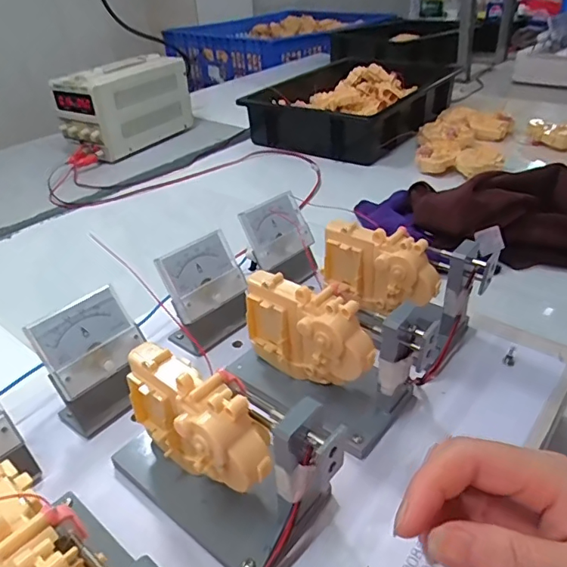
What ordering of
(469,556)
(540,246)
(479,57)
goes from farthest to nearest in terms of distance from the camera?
(479,57) > (540,246) > (469,556)

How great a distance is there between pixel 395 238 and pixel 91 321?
0.745ft

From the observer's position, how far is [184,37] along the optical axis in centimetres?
198.2

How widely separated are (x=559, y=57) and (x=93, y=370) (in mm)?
1666

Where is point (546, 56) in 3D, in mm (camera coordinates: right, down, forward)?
(803, -695, 1511)

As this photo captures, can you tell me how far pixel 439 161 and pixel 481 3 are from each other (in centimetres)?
184.3

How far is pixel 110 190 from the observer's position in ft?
2.878

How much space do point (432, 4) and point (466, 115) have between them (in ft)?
4.586

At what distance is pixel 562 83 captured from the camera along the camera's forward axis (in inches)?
55.40

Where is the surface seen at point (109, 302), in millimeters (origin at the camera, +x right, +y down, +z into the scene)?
(-123, 14, 349)

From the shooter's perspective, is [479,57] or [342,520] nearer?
[342,520]

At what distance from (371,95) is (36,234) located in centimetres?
81.7

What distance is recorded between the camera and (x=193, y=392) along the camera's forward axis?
25.0cm

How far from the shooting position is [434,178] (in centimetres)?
86.7

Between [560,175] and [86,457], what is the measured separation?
60.9 cm

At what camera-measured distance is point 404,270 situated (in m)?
0.364

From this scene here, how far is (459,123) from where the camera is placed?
3.341ft

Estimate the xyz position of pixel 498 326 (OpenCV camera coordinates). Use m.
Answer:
(0.179, 0.036, 0.412)

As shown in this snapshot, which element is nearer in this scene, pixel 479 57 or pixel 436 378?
pixel 436 378

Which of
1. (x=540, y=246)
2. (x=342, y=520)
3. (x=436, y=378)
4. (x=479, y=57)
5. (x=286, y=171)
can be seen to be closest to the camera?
(x=342, y=520)

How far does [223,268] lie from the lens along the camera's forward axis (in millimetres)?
412

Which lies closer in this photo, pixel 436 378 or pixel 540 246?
pixel 436 378

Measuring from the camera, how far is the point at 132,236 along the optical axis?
0.728 metres
